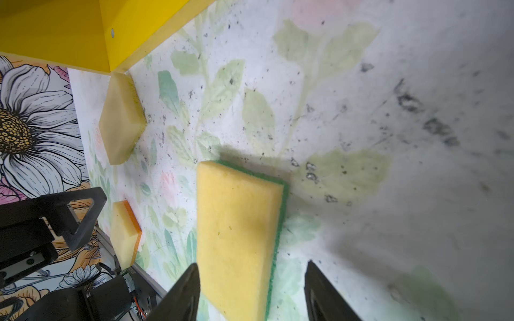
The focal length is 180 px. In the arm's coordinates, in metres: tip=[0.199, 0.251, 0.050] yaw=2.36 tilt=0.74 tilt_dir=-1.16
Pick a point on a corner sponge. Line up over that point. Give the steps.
Corner sponge: at (122, 119)
Going straight down, the gripper lands at: (274, 249)
Error right in the image ≈ -0.219 m
Error up in the image ≈ 0.079 m
Image right, in the arm's axes = (cos(yaw), sin(yaw)) = (cos(2.36), sin(2.36)) = (-0.710, 0.704)
Image up, in the arm's axes = (-sin(yaw), cos(yaw)) = (-0.704, -0.710)
Move = error right * image right + error up * image up = -0.219 * (-0.710, 0.704) + 0.079 * (-0.704, -0.710) = (0.100, -0.210) m
New position = tip + move = (0.199, 0.251) + (0.100, -0.210) = (0.299, 0.041) m
Length of the move = sqrt(0.100^2 + (-0.210)^2) = 0.233 m
Lined up before the move (within 0.02 m)? 0.233 >= 0.02, so no
